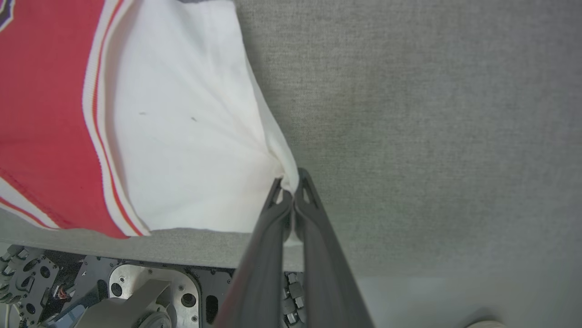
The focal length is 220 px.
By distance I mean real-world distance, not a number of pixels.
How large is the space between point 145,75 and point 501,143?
20.7 cm

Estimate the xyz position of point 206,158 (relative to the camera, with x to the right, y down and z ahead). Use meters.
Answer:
(-0.050, -0.002, 0.133)

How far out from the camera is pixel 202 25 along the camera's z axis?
115 millimetres

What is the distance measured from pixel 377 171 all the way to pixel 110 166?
6.55 inches

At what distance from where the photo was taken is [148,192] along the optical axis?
142mm

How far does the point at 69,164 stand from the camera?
0.14 meters

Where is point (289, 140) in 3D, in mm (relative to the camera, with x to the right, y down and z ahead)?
(0, -12, 129)

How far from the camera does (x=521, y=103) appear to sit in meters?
0.12

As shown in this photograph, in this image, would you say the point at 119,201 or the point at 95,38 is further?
the point at 119,201

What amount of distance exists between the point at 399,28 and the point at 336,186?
9.2 centimetres

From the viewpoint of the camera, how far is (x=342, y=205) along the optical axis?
0.14 m

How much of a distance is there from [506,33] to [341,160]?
4.40 inches

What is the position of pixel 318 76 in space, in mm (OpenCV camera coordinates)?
(16, -47, 123)

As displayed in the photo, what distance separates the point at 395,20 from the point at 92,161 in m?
0.20

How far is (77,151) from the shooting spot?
0.14 metres

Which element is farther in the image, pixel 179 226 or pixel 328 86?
pixel 179 226

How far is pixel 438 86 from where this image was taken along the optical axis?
119 mm

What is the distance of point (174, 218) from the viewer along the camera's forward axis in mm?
149

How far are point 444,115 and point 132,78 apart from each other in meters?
0.18

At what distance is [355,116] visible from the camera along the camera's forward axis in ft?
0.41
